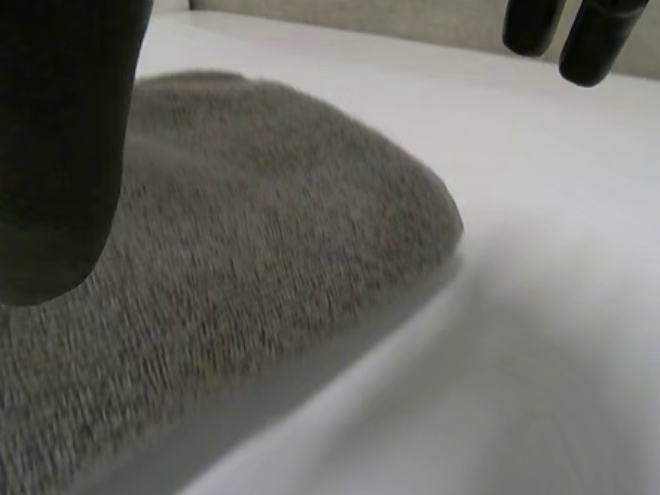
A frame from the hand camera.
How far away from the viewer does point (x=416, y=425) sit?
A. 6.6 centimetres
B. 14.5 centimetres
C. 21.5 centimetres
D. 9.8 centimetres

C

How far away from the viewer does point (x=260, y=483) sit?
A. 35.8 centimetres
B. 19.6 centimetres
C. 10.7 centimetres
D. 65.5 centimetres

B

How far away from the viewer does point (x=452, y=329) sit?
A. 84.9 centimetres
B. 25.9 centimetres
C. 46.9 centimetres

B

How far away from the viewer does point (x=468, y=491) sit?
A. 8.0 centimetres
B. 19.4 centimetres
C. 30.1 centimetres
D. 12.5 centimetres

B

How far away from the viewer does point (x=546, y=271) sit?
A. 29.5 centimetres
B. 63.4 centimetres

A

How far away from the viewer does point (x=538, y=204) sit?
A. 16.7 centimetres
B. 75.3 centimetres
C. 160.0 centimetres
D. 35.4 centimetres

D

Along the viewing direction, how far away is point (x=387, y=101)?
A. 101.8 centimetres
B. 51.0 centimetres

B

